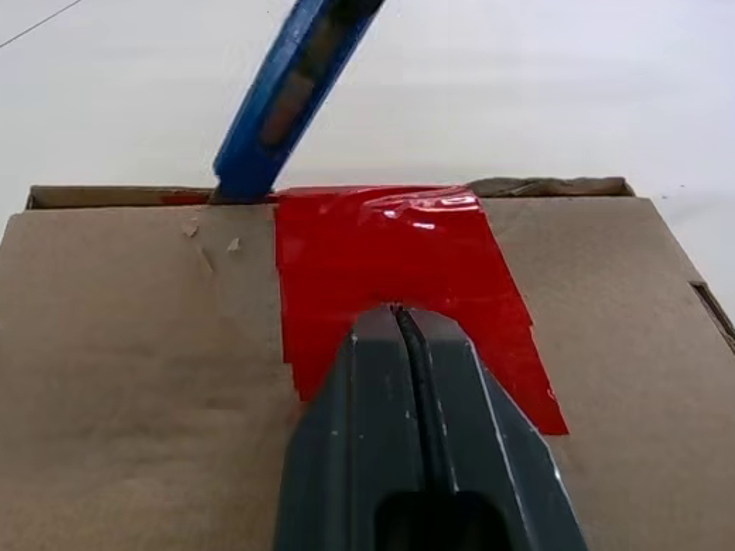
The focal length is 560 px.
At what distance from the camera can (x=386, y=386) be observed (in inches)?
2.61

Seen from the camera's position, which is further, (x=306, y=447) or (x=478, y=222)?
(x=478, y=222)

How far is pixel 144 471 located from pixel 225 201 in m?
0.060

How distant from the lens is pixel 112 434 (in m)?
0.086

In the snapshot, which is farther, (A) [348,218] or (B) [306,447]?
(A) [348,218]

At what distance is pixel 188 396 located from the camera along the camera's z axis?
0.299 feet

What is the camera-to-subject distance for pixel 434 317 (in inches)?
3.75

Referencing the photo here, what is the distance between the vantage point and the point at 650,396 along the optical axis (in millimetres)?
102

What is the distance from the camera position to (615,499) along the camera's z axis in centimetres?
8.9

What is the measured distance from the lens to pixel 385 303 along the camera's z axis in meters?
0.106

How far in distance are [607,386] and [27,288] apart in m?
0.108

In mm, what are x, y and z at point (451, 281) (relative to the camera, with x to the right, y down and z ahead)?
(17, 1, 111)

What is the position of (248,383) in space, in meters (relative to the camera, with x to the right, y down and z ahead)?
(-0.020, 0.018, 0.093)

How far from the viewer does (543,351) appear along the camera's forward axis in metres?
0.104

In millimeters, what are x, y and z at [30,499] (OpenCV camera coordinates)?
(-49, 33, 78)

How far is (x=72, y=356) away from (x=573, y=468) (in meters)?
0.087

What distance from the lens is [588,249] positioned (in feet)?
0.410

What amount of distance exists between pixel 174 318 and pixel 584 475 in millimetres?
76

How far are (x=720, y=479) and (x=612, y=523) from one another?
0.070 feet

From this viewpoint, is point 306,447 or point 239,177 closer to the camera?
point 306,447
